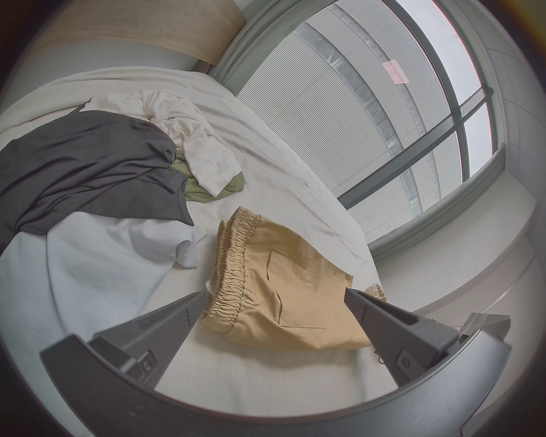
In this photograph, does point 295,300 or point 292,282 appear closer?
point 295,300

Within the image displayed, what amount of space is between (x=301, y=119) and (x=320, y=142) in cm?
23.8

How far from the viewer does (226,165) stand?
0.297 metres

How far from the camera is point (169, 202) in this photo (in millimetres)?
164

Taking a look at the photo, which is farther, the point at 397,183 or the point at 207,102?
the point at 397,183

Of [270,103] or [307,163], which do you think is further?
[307,163]

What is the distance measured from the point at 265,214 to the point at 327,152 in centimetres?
108.5

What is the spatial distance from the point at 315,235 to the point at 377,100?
1.245 m

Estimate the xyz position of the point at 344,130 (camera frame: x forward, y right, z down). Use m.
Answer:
(1.008, 0.578, -0.713)

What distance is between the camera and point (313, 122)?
1.000m

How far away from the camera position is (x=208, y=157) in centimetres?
26.1

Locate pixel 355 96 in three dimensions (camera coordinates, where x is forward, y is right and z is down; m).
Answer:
(0.828, 0.635, -0.935)

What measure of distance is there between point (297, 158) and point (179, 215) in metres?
0.932

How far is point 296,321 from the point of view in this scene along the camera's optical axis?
16.3 cm

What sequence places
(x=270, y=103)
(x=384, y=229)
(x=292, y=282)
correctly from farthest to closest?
(x=384, y=229)
(x=270, y=103)
(x=292, y=282)

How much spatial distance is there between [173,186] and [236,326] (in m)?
0.186

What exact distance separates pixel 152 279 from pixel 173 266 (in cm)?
3.5

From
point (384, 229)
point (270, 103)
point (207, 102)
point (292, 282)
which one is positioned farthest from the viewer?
point (384, 229)

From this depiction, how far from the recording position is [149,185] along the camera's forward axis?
14.6cm

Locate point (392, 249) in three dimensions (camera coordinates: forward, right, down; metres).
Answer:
(1.477, 1.462, 0.380)

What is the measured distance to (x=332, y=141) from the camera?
3.541 feet

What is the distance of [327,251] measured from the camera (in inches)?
18.77

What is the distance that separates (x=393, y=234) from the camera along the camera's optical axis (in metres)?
1.393
